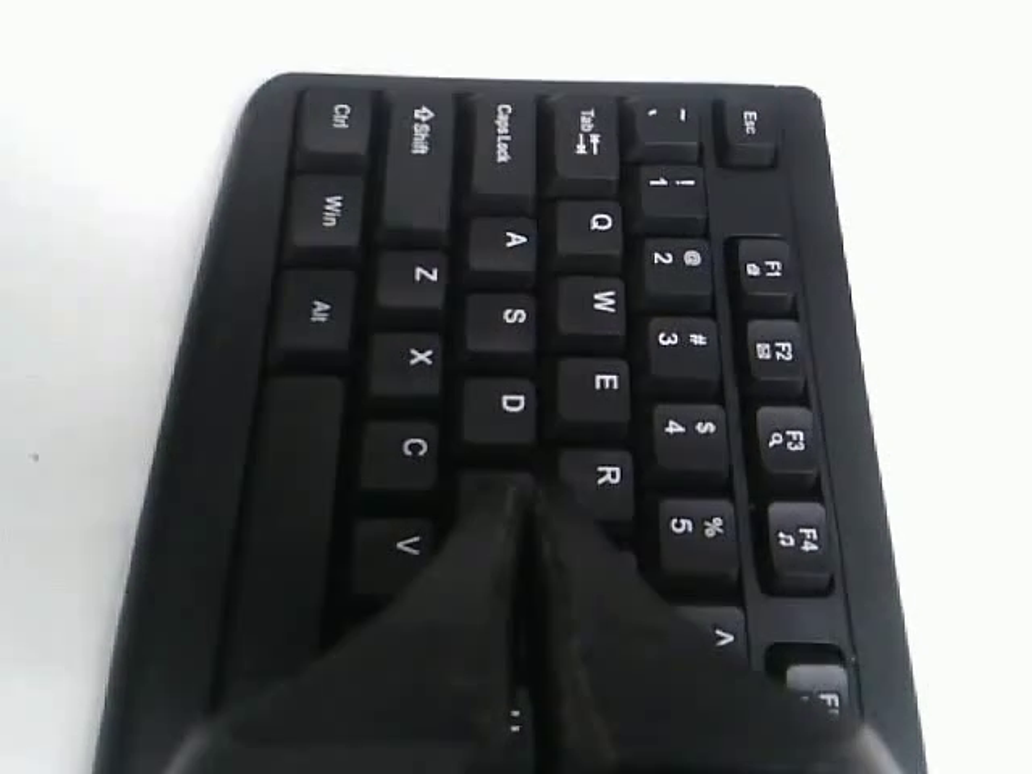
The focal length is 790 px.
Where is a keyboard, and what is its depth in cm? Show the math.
Position in the image: (578, 286)
Opposite edges: (162, 424), (867, 422)
Size in the image = sqrt((867 - 162)**2 + (424 - 422)**2) = 705 px
Actual size ~ 14.3 cm
Distance = focal length * actual size / size in the image = 790 * 14.3 / 705 = 16.0 cm
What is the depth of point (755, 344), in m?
0.164
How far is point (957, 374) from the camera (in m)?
0.186
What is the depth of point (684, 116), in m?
0.185
